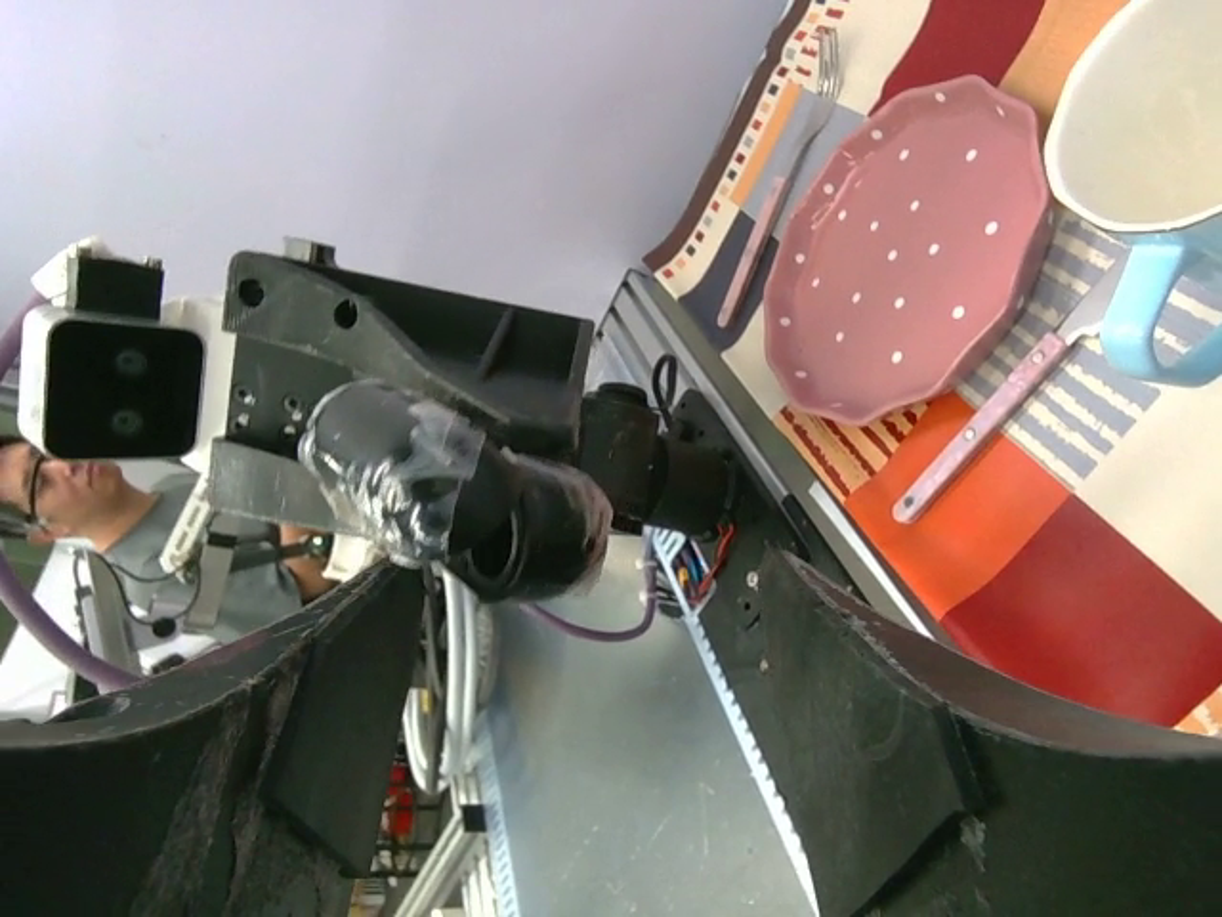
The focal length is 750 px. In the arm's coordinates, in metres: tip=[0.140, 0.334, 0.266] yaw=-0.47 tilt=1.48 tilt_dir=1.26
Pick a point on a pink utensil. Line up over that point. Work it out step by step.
Pink utensil: pixel (1083, 319)
Going straight down, the gripper lands at: (592, 566)
Offset right in the picture: about 0.013 m
Offset up in the picture: about 0.162 m
Picture right, in the arm's axes = (cos(yaw), sin(yaw)) = (cos(-0.47), sin(-0.47)) = (0.892, -0.453)
Picture up, in the arm's axes = (-sin(yaw), cos(yaw)) = (0.453, 0.892)
Move = offset right * picture right + offset up * picture up = 0.013 * (0.892, -0.453) + 0.162 * (0.453, 0.892) = (0.085, 0.139) m
New position = tip + move = (0.140, 0.334) + (0.085, 0.139) = (0.225, 0.473) m
Distance to move = sqrt(0.085^2 + 0.139^2) = 0.163 m
Lined up already (within 0.02 m)? 0.163 >= 0.02, so no
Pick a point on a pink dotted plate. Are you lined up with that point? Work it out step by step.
Pink dotted plate: pixel (913, 243)
Going straight down, the gripper lands at: (592, 566)
Offset right in the picture: about -0.049 m (measured in the arm's xy plane; from this camera angle, the point appears right of the landing spot)
Offset up in the picture: about 0.257 m
Picture right, in the arm's axes = (cos(yaw), sin(yaw)) = (cos(-0.47), sin(-0.47)) = (0.892, -0.453)
Picture up, in the arm's axes = (-sin(yaw), cos(yaw)) = (0.453, 0.892)
Move = offset right * picture right + offset up * picture up = -0.049 * (0.892, -0.453) + 0.257 * (0.453, 0.892) = (0.073, 0.251) m
New position = tip + move = (0.140, 0.334) + (0.073, 0.251) = (0.213, 0.585) m
Distance to move = sqrt(0.073^2 + 0.251^2) = 0.261 m
Lined up (within 0.02 m)? 0.261 >= 0.02, so no
